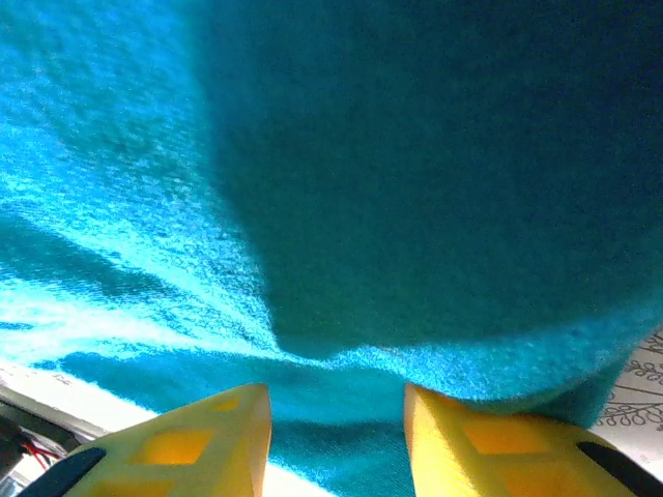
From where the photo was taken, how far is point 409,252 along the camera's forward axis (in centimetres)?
7.2

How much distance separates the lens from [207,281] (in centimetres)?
9.2

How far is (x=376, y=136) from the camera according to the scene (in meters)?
0.061

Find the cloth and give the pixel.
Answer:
(342, 373)

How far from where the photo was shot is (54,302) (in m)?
0.120

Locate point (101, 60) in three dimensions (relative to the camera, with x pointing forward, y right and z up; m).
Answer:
(0.065, -0.038, 0.031)

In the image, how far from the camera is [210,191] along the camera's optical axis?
7.7 cm

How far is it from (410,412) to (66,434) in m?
0.333

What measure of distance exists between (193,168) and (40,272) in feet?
0.231

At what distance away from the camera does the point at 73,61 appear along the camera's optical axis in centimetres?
6.7

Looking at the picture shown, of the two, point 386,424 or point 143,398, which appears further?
point 143,398

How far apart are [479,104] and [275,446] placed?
12.0 centimetres

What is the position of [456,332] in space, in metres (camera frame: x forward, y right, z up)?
(0.078, 0.023, -0.016)

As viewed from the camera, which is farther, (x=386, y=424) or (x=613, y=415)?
(x=386, y=424)

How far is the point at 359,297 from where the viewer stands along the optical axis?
3.24 inches

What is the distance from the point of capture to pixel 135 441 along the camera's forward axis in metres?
0.066

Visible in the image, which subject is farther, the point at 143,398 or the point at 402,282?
the point at 143,398

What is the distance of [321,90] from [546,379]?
64 millimetres
